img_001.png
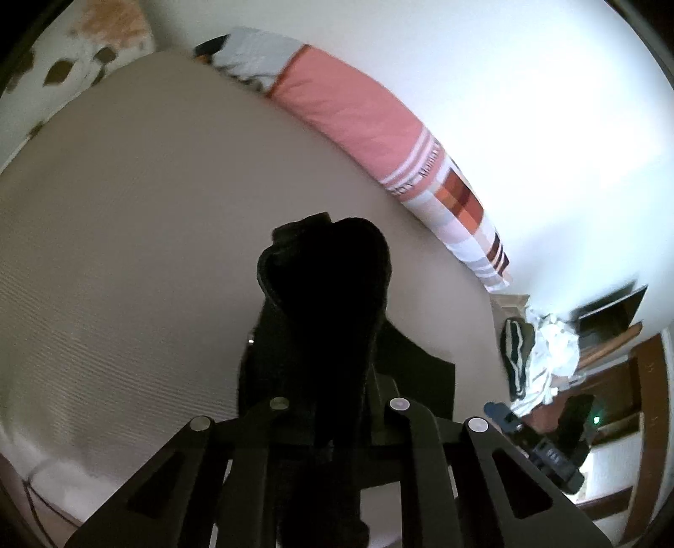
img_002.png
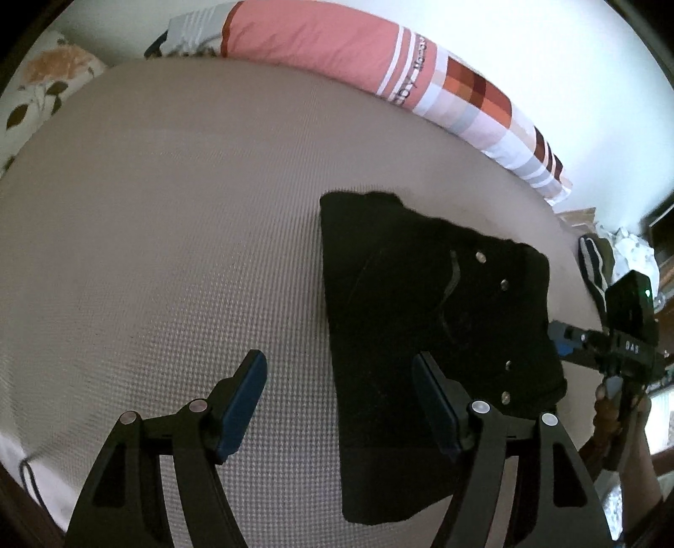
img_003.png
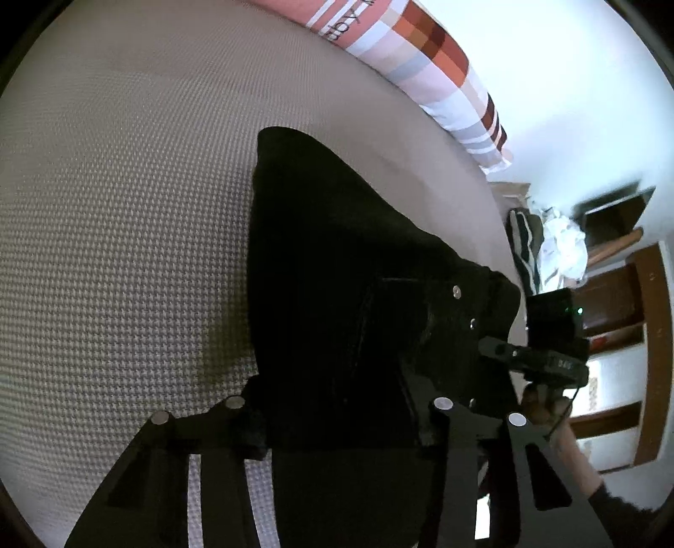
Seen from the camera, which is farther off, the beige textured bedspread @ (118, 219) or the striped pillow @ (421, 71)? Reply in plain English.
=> the striped pillow
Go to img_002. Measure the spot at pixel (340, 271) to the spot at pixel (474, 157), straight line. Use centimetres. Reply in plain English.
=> Straight line: 43.8 centimeters.
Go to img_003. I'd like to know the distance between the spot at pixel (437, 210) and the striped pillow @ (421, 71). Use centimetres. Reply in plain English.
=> Roughly 25.5 centimeters in a straight line.
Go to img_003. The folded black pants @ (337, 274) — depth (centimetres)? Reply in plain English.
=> Roughly 11.2 centimeters from the viewpoint.
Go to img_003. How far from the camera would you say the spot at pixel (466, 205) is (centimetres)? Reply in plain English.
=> The depth is 38.9 centimeters.
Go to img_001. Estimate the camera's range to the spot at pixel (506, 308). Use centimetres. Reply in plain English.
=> It's 99.9 centimeters away.
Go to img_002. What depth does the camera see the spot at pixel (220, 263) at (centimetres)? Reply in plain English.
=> It's about 15.8 centimeters away.
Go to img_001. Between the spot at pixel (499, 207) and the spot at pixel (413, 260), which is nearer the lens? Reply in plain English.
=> That would be the spot at pixel (413, 260).
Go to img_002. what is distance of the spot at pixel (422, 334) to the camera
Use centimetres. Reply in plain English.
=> That's 16.1 centimeters.
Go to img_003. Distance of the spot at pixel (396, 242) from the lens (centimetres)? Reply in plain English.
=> 13.1 centimeters.
